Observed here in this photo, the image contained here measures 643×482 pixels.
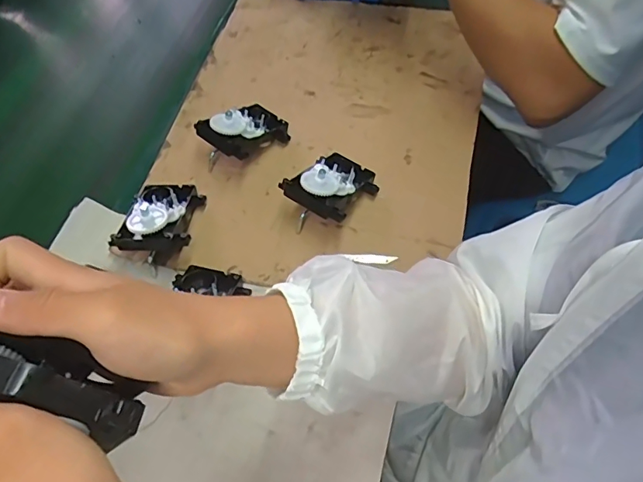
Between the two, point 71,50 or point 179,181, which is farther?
point 71,50

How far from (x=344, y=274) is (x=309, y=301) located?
3.5 centimetres

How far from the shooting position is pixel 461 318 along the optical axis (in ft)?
1.110

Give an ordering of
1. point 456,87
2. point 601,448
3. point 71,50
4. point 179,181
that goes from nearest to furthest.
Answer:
point 601,448 < point 179,181 < point 456,87 < point 71,50

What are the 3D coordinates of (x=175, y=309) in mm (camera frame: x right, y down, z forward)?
(-75, 35, 246)

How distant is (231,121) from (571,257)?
0.409 m

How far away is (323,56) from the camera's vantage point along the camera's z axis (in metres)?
0.710

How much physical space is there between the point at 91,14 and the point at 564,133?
1.119 m

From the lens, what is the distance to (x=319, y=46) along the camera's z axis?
2.365ft

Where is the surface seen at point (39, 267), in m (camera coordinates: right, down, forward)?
(-0.148, 0.014, 0.249)

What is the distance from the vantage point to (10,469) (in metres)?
0.190

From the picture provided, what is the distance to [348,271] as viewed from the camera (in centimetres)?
31.7

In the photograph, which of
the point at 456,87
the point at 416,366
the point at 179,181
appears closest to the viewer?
the point at 416,366

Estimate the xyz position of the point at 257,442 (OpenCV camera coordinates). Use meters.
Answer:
(-0.058, 0.181, 0.429)

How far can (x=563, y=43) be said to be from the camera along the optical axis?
1.592ft

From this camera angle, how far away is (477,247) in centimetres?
37.7

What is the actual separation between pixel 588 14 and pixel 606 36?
2.8 cm

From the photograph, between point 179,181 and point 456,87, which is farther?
point 456,87

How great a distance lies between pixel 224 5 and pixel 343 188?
49.7 centimetres

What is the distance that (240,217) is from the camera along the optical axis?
1.820 ft

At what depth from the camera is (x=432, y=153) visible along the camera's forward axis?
0.600m

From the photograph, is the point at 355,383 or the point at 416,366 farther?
the point at 416,366

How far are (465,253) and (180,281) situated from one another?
292mm
